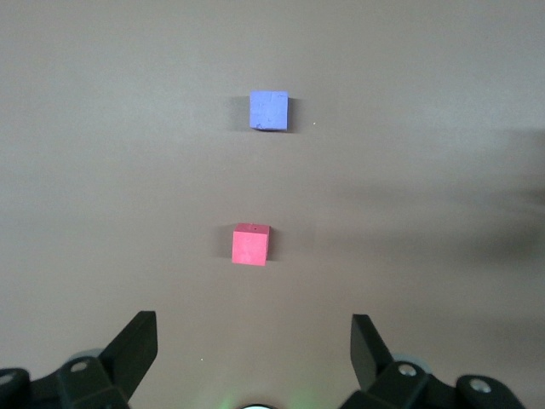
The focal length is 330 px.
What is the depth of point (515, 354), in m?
0.66
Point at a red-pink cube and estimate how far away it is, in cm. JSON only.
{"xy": [250, 238], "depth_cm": 57.9}
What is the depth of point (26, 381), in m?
0.10
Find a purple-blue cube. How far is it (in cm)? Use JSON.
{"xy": [267, 104], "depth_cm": 53.5}
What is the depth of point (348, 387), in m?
0.69
